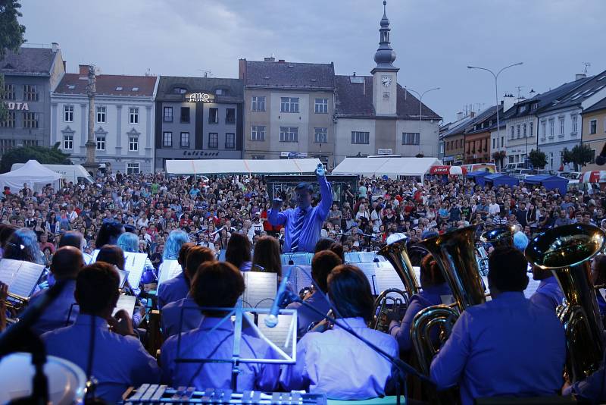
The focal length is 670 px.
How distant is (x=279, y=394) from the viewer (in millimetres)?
3264

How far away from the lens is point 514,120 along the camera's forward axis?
62594 mm

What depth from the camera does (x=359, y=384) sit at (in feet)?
12.2

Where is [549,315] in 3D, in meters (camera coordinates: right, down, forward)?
(1.31, 0.60, 3.53)

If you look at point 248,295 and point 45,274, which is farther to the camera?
point 45,274

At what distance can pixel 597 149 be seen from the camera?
155 feet

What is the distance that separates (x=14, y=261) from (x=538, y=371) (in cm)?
474

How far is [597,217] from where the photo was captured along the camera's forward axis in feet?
60.4

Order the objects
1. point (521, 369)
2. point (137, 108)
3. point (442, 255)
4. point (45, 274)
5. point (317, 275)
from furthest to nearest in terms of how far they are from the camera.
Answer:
point (137, 108), point (45, 274), point (317, 275), point (442, 255), point (521, 369)

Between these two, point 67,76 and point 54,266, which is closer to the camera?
point 54,266

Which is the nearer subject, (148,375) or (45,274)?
(148,375)

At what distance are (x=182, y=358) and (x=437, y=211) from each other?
19635mm

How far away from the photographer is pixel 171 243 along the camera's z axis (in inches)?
314

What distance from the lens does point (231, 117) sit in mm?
60375

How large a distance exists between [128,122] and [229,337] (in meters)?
58.0

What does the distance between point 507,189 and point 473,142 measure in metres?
47.9

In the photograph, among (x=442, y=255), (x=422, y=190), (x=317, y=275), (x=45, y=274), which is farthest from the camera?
(x=422, y=190)

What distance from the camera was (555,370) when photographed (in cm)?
349

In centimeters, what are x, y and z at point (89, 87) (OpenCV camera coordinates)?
(-1449, -777, 4516)

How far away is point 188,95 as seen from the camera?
60.1 m

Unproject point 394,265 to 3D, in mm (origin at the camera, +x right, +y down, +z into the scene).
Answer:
(811, 562, 5926)

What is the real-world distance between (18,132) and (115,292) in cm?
6045

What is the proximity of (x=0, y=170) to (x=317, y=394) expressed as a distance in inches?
1940
